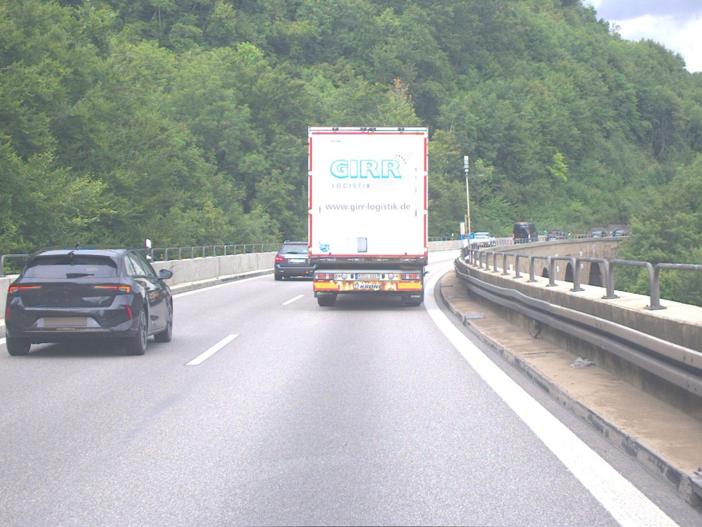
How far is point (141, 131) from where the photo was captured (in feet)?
193

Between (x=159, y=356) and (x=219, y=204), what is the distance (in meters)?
45.1

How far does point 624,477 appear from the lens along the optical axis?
31.4ft

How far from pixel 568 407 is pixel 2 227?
37.8 metres

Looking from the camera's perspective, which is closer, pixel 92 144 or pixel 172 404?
pixel 172 404

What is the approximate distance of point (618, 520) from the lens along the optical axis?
8.06 m

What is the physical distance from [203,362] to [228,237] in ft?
153

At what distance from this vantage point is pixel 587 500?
28.5 ft

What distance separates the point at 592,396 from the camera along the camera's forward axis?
13.3m

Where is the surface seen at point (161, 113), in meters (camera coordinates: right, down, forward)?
(-7.45, -5.88, 59.15)

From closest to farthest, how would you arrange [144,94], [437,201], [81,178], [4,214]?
[437,201] → [4,214] → [81,178] → [144,94]

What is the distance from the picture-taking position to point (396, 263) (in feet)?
114

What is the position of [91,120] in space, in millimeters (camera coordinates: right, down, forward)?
(-9005, -4933, 52310)

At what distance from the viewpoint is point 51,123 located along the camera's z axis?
4485 cm

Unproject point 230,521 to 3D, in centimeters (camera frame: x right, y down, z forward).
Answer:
(-65, 137, 808)

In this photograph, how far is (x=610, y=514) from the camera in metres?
8.24

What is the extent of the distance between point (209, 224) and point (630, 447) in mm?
52333

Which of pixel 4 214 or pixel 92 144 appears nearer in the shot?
pixel 4 214

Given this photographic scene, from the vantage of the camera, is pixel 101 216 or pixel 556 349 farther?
pixel 101 216

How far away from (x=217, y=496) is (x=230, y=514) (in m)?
0.55

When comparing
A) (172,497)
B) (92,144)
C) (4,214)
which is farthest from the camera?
(92,144)

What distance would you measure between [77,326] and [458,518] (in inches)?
419

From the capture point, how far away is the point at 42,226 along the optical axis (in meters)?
43.6
